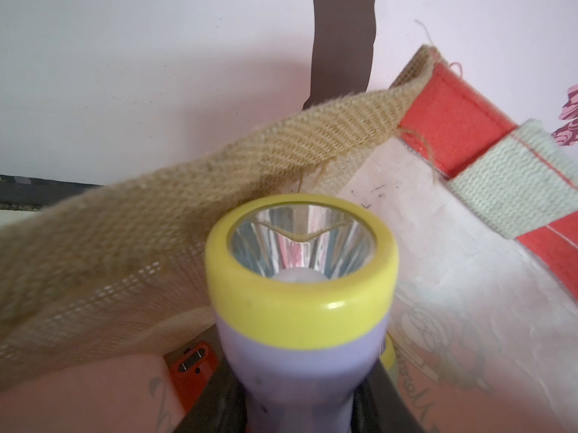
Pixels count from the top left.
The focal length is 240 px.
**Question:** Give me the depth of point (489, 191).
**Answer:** 0.105 metres

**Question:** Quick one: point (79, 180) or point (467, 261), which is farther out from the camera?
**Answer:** point (79, 180)

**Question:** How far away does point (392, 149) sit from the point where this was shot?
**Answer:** 0.125 metres

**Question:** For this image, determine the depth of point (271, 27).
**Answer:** 0.167 metres

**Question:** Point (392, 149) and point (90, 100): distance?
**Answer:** 0.235 metres

